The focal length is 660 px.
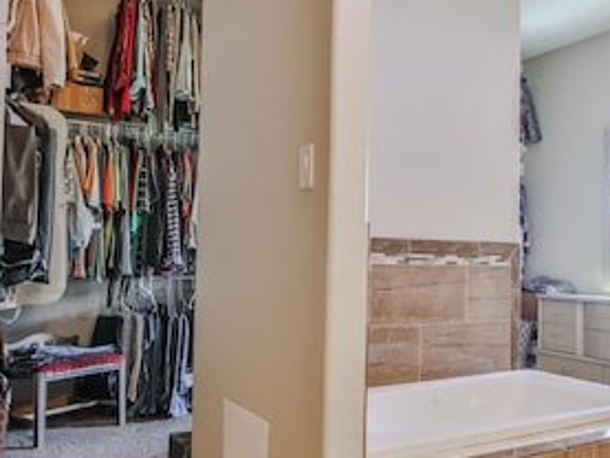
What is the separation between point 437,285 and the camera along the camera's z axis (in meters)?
3.19

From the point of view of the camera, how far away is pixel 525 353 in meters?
4.85

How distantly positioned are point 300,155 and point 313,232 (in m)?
0.22

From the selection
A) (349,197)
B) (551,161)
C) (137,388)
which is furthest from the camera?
(551,161)

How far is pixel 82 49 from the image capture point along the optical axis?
4.09 metres

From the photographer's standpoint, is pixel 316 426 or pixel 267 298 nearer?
pixel 316 426

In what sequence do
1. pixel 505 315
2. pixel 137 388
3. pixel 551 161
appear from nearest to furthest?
pixel 505 315
pixel 137 388
pixel 551 161

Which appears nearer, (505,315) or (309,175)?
(309,175)

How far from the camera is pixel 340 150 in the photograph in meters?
1.59

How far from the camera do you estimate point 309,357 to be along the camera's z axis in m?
1.66

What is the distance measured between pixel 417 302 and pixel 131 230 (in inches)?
75.8

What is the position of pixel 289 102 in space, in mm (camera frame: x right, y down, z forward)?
(-33, -347, 1832)

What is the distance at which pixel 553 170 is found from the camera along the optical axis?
5.33 m

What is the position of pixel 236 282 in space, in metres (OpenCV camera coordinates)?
(-0.21, 0.17, 2.16)

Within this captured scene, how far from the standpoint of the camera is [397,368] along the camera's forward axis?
3.05 m

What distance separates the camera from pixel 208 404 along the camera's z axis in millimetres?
2353

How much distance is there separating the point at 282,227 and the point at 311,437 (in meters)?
0.56

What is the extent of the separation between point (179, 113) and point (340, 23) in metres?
2.86

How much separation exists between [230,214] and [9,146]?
115 centimetres

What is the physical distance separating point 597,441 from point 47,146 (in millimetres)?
2761

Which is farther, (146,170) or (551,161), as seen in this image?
(551,161)

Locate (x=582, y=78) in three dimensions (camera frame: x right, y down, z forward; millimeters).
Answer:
(2237, -1212, 5078)

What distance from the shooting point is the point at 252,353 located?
203 centimetres
